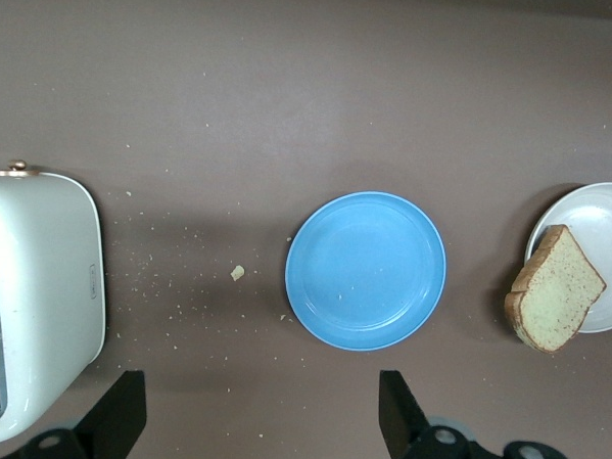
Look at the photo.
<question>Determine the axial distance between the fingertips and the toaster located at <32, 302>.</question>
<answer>153 millimeters</answer>
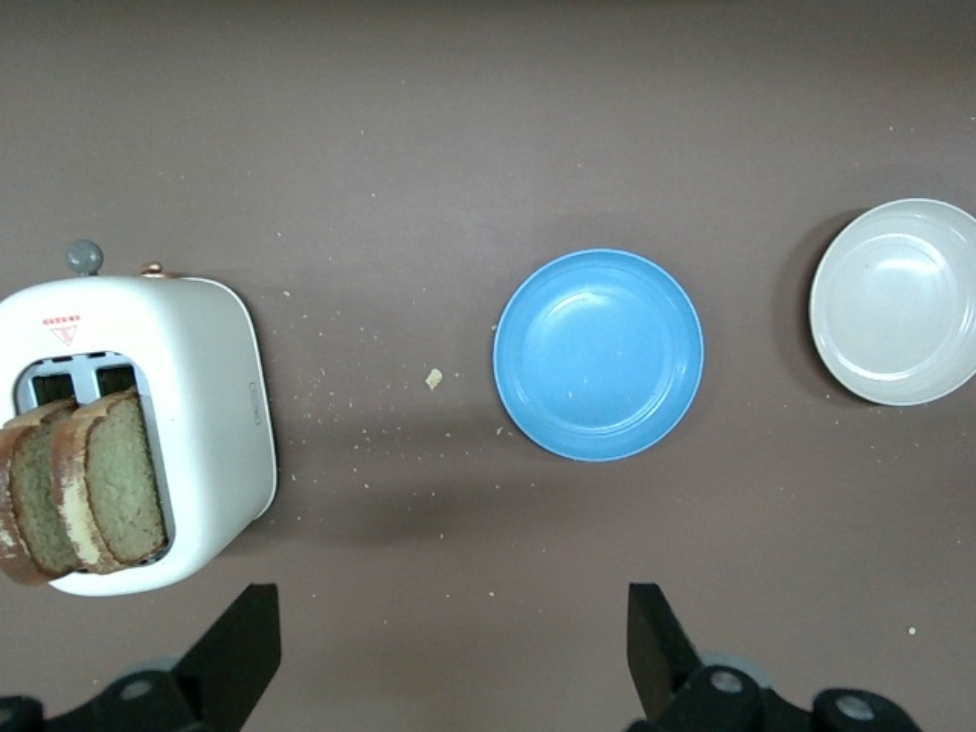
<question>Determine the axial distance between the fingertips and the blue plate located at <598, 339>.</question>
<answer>405 millimeters</answer>
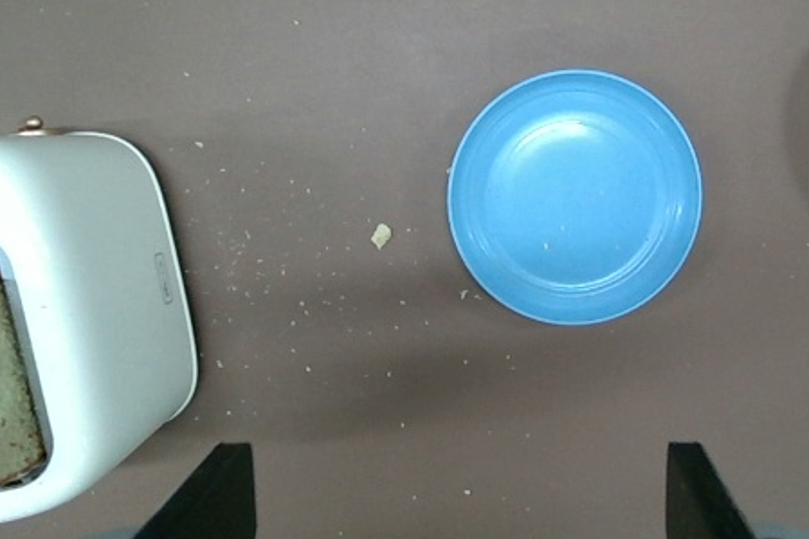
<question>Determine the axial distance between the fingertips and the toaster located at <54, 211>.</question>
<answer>237 millimeters</answer>
